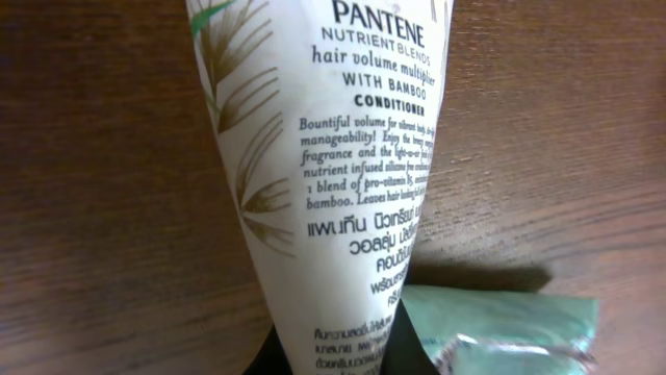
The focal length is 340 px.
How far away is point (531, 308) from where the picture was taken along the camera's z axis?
0.497ft

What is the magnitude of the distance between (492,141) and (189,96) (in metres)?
0.112

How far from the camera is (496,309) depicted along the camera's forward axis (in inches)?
5.75

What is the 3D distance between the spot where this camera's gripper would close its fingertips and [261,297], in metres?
0.037

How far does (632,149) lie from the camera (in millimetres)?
160

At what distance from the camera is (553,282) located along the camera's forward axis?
0.167 metres

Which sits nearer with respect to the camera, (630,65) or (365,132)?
(365,132)

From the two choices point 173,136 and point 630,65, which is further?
point 630,65

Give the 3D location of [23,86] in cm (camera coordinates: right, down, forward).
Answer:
(-8.0, -2.6, 8.6)

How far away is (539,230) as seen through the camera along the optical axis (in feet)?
0.510

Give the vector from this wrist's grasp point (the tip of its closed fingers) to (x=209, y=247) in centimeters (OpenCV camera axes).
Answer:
(-4.0, -1.4, 1.6)

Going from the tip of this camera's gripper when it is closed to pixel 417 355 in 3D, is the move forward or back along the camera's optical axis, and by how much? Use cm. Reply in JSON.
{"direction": "back", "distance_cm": 3.6}

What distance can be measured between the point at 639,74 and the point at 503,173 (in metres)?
0.080

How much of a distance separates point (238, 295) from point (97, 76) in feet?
0.262

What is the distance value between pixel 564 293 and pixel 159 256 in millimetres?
188

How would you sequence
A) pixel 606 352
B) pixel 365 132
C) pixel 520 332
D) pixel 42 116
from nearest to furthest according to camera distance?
pixel 365 132 → pixel 42 116 → pixel 520 332 → pixel 606 352

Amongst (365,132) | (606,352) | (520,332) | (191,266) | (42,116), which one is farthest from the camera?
(606,352)

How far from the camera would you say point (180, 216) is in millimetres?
106

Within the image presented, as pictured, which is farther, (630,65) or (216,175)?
(630,65)

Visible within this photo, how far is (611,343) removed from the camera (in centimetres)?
19.5

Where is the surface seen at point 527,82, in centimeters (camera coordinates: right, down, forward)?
(7.7, -4.2, 13.3)

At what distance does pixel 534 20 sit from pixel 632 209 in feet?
0.379

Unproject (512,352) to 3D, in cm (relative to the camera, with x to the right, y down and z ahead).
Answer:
(7.6, 6.9, 14.2)

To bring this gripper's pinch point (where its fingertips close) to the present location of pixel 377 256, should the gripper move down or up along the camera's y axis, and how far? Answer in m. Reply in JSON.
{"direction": "up", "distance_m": 0.022}

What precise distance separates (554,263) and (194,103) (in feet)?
0.569

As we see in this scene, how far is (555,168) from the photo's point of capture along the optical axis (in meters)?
0.148

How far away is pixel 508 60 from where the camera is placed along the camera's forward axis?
5.03 inches
